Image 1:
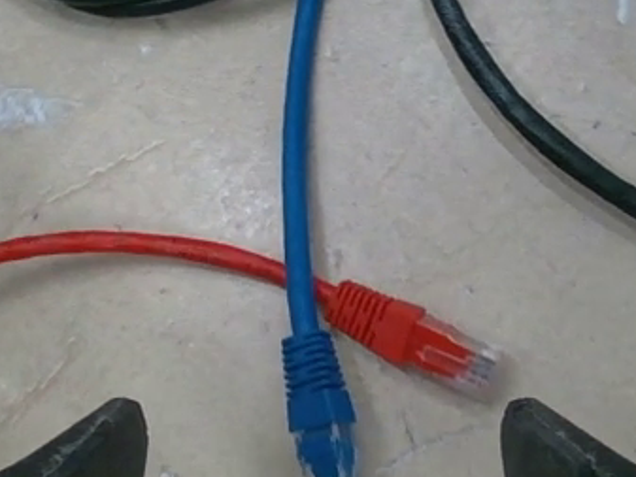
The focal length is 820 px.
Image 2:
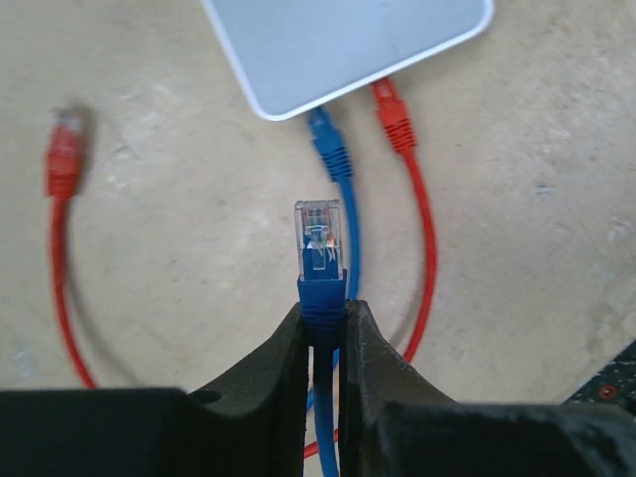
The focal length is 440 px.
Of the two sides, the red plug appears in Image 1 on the right.
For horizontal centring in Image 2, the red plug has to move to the right.
